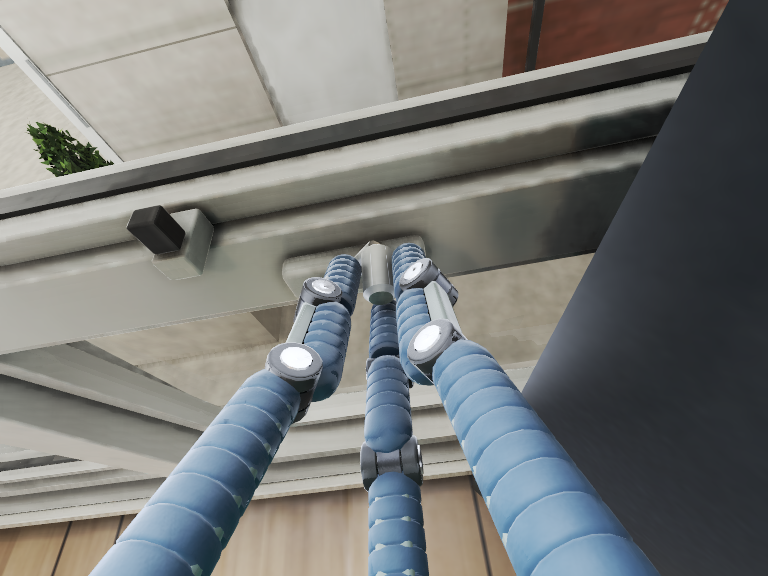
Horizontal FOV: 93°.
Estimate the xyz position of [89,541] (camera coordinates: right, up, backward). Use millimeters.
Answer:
(-624, -537, -779)

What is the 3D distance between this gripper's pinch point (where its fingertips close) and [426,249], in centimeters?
8.2

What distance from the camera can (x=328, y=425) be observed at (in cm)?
72.3

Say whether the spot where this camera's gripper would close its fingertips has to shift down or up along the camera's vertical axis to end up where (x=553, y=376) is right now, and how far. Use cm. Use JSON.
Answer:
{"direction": "down", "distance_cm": 4.0}

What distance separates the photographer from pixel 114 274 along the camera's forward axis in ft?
0.768

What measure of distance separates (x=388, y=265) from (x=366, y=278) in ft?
0.039

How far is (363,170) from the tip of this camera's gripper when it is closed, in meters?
0.078

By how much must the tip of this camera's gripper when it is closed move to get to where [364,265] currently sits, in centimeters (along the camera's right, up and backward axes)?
(-0.7, 1.2, -0.5)

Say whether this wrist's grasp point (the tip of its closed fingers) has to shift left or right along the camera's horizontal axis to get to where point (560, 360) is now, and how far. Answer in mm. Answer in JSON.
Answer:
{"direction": "right", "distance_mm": 77}

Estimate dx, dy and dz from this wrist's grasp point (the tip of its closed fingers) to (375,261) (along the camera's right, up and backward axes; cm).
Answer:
(-0.2, 1.4, -0.2)

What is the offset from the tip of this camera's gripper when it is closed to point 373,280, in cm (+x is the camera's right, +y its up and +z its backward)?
(-0.3, 0.5, 0.4)

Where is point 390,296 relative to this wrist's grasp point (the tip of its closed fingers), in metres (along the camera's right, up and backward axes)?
(0.005, -0.002, 0.001)

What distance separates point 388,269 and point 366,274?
0.034 ft

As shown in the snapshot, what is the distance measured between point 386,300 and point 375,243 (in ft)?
0.110

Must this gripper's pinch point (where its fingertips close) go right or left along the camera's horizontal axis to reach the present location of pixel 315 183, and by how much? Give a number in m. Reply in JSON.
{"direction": "left", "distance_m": 0.037}

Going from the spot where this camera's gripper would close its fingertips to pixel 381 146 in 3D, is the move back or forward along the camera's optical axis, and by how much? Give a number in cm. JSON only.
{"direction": "forward", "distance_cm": 4.1}

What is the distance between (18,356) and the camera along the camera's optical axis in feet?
1.259

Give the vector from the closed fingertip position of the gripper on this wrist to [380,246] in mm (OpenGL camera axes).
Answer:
(0, 21, -8)

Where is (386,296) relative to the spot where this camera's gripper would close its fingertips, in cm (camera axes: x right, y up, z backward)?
(0.3, -0.2, 0.1)

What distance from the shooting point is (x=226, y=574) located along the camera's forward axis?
27.60 inches
